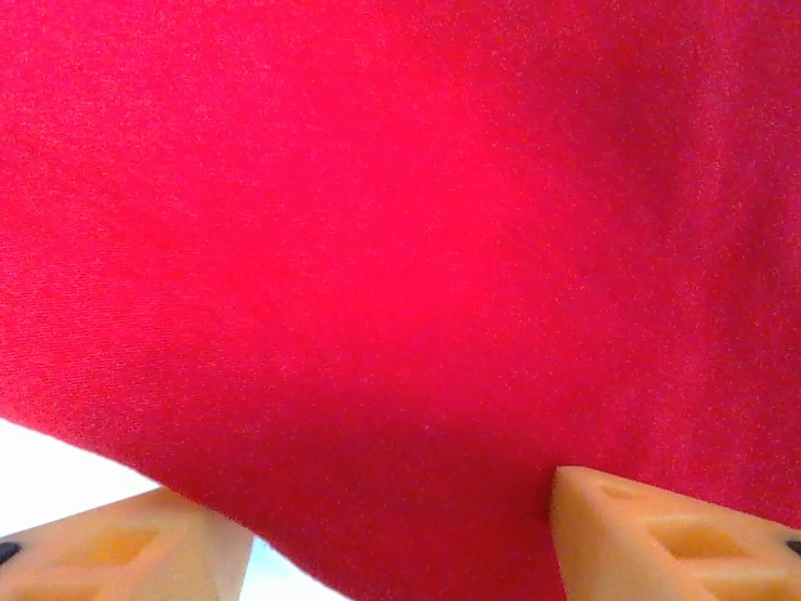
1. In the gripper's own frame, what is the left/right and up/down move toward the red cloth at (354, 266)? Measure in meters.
left: 0.009, up: 0.040
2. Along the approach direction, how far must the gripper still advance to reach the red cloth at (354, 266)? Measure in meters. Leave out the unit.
0.014
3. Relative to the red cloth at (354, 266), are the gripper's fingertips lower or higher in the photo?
lower
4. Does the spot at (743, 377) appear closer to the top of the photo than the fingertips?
yes
